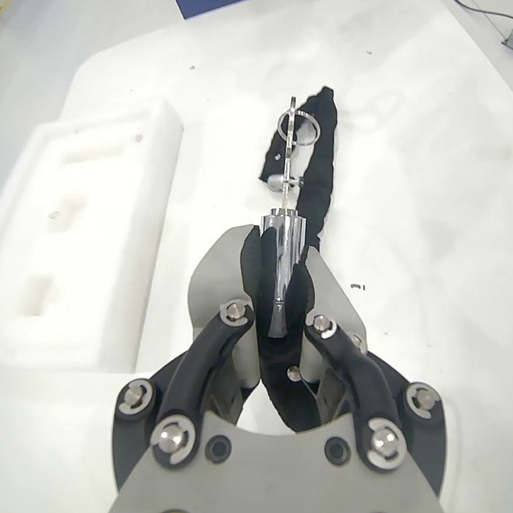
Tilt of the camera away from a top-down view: 28 deg
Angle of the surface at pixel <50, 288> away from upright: 85 deg
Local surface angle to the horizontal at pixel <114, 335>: 88 deg
